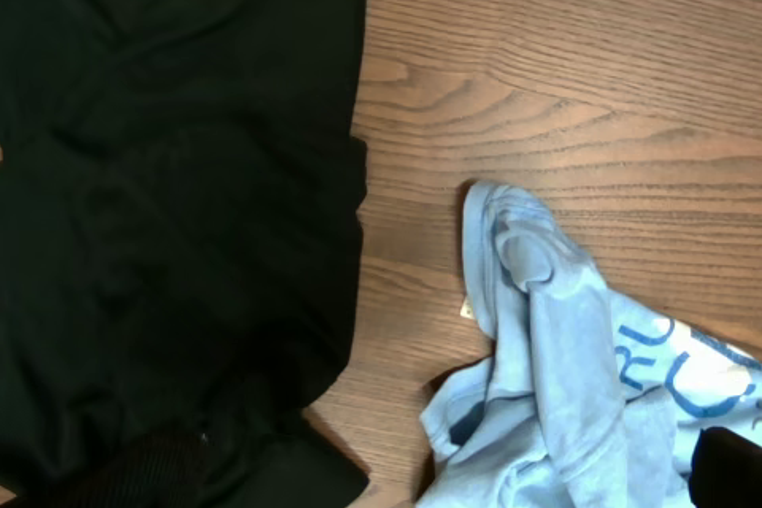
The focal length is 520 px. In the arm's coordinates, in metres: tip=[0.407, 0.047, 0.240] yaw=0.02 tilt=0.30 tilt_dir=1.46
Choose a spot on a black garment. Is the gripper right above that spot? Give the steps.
Black garment: at (150, 245)
Where the gripper would land: (432, 256)
Gap right in the image: about -0.173 m
Gap up in the image: about 0.009 m
Image right, in the arm's axes = (cos(yaw), sin(yaw)) = (cos(0.02), sin(0.02)) = (1.000, 0.020)
Image up, in the arm's axes = (-sin(yaw), cos(yaw)) = (-0.020, 1.000)
Move = gap right * image right + gap up * image up = -0.173 * (1.000, 0.020) + 0.009 * (-0.020, 1.000) = (-0.173, 0.006) m
Goal = tip + move = (0.407, 0.047) + (-0.173, 0.006) = (0.234, 0.053) m
Length of the move = sqrt((-0.173)^2 + 0.006^2) = 0.173 m
Lined up (within 0.02 m)? 0.173 >= 0.02, so no
